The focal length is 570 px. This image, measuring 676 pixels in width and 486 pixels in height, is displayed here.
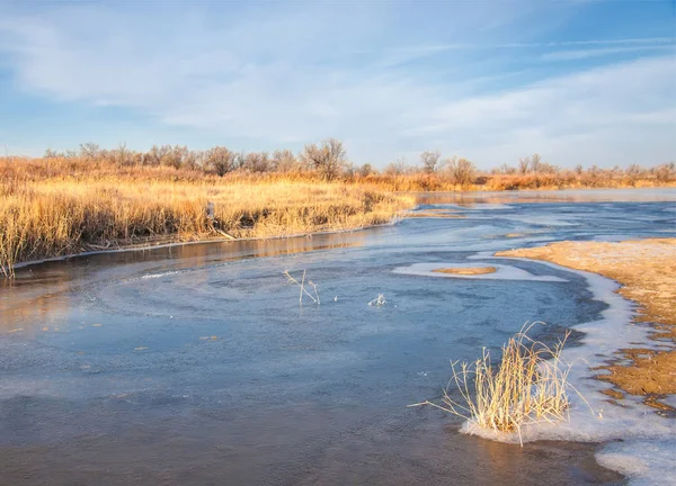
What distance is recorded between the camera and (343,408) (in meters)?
4.07

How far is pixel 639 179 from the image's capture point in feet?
208

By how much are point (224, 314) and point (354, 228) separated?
1175 cm

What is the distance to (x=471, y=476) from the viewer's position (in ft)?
10.3

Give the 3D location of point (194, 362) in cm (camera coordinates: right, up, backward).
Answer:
(-127, -106, -509)

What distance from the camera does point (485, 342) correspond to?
5.59 m

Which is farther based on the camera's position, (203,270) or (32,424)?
(203,270)

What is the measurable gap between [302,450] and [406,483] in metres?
0.68

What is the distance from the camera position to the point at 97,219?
13.5 m

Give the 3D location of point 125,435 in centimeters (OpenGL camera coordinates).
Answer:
(-135, -123, -364)

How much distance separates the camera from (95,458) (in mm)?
3352

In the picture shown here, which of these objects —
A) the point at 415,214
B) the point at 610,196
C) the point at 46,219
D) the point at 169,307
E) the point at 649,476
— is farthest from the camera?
the point at 610,196

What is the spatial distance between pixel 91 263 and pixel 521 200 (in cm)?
2903

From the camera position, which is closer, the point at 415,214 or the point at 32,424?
the point at 32,424

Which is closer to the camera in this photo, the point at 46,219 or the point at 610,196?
the point at 46,219

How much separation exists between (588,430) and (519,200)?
109 ft

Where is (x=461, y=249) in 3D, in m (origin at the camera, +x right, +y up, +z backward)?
(2.74, -0.14, -12.75)

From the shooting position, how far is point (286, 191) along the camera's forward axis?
21.0 meters

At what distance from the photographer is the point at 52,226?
11.7 metres

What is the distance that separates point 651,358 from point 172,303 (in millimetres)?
5463

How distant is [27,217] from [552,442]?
1063 cm

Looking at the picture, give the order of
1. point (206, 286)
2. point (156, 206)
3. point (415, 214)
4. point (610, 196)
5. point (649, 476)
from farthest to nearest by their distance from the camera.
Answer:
point (610, 196) → point (415, 214) → point (156, 206) → point (206, 286) → point (649, 476)

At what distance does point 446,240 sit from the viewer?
14.8 meters
